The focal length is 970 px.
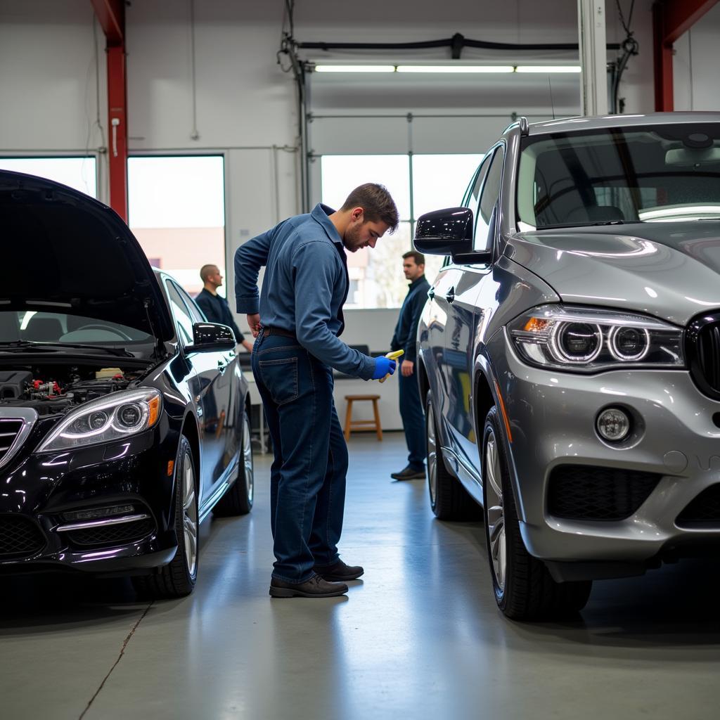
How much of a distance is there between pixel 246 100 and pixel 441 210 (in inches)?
366

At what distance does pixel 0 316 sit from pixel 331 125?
8.63 m

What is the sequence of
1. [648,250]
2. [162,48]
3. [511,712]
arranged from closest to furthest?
[511,712], [648,250], [162,48]

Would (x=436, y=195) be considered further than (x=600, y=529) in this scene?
Yes

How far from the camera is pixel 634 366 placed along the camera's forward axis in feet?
8.57

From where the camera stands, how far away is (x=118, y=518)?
332 cm

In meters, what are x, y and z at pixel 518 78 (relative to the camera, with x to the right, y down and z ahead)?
(2.09, -3.72, 12.85)

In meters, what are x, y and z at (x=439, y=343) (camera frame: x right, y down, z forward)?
(0.37, -0.08, 4.49)

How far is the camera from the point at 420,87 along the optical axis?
1273cm

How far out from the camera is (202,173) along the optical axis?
1250cm

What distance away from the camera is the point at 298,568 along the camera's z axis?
382 centimetres

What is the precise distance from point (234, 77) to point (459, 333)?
377 inches

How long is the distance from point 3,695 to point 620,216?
2534 mm

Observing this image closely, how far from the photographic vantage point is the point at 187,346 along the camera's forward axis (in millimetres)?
4418

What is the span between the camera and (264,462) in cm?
940

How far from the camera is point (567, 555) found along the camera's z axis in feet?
8.77

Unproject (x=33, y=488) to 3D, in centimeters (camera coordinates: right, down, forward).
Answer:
(-108, 42, 322)

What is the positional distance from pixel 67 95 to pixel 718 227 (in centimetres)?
1083

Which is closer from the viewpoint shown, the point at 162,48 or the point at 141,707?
the point at 141,707

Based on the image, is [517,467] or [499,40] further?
[499,40]

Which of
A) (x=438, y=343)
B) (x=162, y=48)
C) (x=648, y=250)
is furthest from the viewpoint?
(x=162, y=48)

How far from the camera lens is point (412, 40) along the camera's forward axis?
12812 millimetres

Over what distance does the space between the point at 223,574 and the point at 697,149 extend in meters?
2.66
